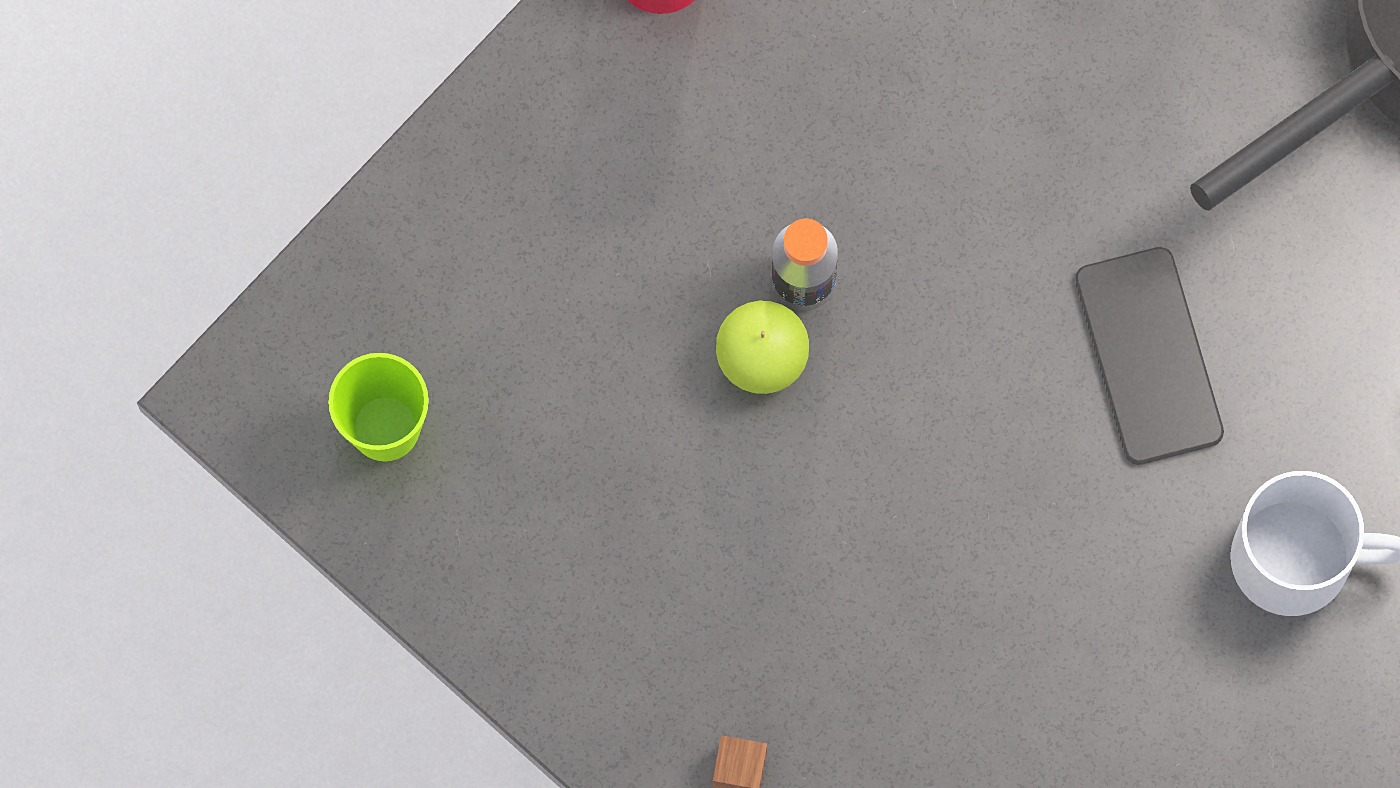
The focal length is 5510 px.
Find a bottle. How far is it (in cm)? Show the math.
Position in the image: (804, 265)
Edges: (772, 265), (836, 265)
Span in the image = 836 - 772 = 64 px
Physical span ≈ 4.4 cm
Depth = focal length * physical span / span in the image = 5510 * 4.4 / 64 = 378.8 cm
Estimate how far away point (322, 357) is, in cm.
385.5
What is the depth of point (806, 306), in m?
3.849
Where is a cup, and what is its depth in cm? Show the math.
Position in the image: (379, 405)
Edges: (344, 367), (416, 439)
Span in the image = sqrt((416 - 344)^2 + (439 - 367)^2) = 102 px
Physical span ≈ 7.3 cm
Depth = focal length * physical span / span in the image = 5510 * 7.3 / 102 = 394.3 cm
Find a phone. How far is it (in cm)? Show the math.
Position in the image: (1149, 355)
Edges: (1120, 256), (1177, 454)
Span in the image = sqrt((1177 - 1120)^2 + (454 - 256)^2) = 206 px
Physical span ≈ 14.6 cm
Depth = focal length * physical span / span in the image = 5510 * 14.6 / 206 = 390.5 cm
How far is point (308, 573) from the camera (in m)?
4.616
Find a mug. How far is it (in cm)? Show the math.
Position in the image: (1302, 543)
Edges: (1236, 579), (1357, 506)
Span in the image = sqrt((1357 - 1236)^2 + (579 - 506)^2) = 141 px
Physical span ≈ 9.8 cm
Depth = focal length * physical span / span in the image = 5510 * 9.8 / 141 = 383.0 cm
